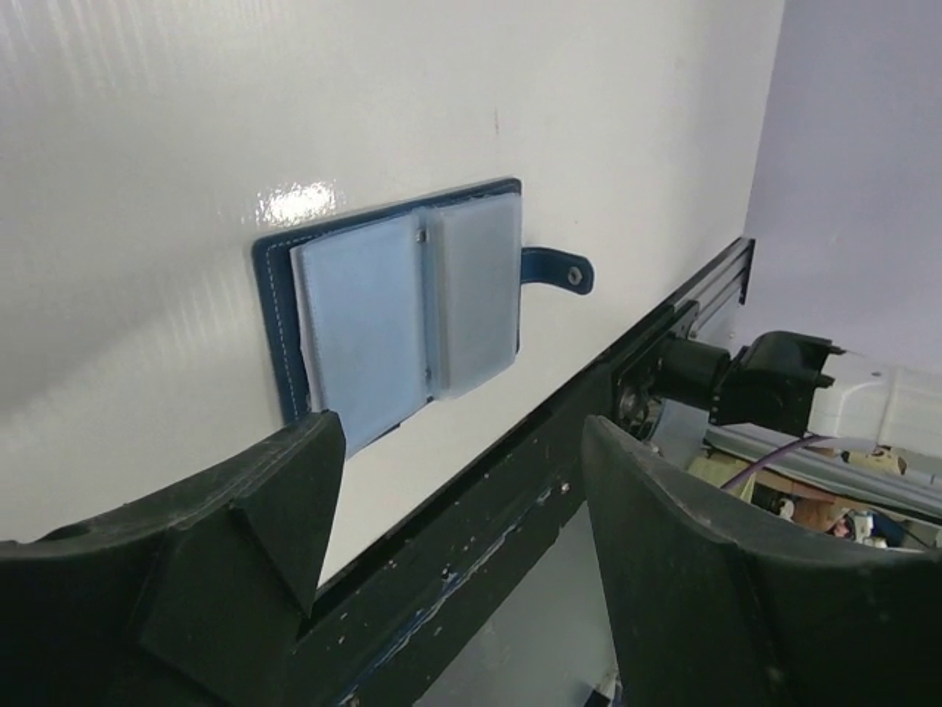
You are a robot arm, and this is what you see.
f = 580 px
lateral correction for the card holder located at (390,305) ... Left.
fingertip plane to the card holder located at (390,305) ... 9.1 cm.
